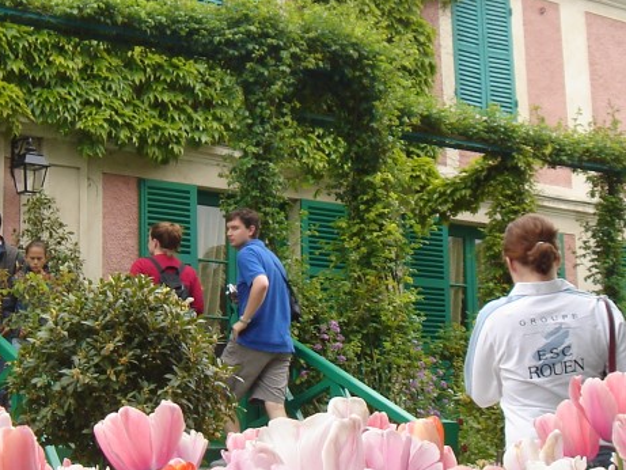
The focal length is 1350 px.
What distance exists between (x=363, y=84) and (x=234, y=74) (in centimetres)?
99

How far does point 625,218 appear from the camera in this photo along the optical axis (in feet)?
43.0

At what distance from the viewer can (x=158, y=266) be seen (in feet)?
27.2

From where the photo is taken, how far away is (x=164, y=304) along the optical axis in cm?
643

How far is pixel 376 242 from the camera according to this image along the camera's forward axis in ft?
31.8

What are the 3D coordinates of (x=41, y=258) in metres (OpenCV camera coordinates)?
(-1.90, 0.17, 9.42)

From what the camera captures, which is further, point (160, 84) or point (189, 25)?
point (160, 84)

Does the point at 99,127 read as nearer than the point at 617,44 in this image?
Yes

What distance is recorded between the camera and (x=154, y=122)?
43.0ft

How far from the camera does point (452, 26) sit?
54.6 ft

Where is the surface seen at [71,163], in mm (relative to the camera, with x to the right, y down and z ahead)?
(-2314, -681, 12860)

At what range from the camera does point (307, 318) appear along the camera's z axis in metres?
9.27

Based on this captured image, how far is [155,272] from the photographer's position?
8297mm

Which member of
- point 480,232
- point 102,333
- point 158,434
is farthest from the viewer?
point 480,232

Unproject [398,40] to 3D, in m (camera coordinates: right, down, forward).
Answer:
(0.96, -2.18, 15.11)

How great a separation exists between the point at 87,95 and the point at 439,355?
4.08m

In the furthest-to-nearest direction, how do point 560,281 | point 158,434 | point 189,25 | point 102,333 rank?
point 189,25 → point 102,333 → point 560,281 → point 158,434

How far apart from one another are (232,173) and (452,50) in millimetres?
7794

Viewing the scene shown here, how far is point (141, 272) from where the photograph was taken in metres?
8.32

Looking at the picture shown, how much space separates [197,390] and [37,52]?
6.95 metres

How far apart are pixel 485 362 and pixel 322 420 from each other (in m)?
3.47

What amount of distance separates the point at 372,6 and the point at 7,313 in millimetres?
8368

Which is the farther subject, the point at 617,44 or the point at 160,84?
the point at 617,44
